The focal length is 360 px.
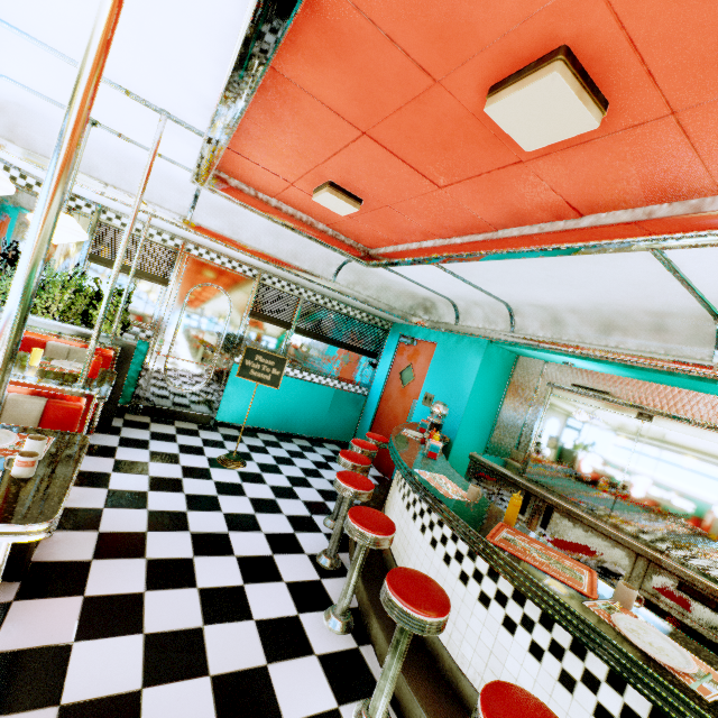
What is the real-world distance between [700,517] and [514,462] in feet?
7.06

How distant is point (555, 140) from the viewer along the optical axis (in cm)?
160

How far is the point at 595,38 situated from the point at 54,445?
10.1ft

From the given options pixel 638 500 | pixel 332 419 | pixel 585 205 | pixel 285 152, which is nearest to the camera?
pixel 585 205

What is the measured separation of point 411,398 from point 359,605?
3.74 m

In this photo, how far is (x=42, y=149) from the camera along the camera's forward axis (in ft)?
11.6

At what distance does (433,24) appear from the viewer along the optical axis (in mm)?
1353

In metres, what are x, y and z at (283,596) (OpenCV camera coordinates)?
(-0.58, 1.81, 2.74)

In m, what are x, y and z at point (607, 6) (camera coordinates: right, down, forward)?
(0.77, -1.10, 1.12)

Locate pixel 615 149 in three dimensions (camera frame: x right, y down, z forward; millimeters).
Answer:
(1184, -966, 1658)

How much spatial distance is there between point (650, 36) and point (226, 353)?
5669mm

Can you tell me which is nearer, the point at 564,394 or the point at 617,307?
the point at 617,307

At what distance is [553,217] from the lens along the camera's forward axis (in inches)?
95.0

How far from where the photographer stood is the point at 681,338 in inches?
125

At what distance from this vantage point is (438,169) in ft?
7.63

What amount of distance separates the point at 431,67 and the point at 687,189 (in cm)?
139

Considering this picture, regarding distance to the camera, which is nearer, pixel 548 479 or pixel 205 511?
pixel 205 511

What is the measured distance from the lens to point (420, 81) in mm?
1641

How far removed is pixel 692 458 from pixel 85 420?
15.9 ft

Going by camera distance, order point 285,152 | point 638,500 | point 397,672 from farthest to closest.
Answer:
point 638,500
point 285,152
point 397,672

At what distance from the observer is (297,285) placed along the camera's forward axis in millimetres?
6203

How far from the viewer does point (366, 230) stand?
12.8ft
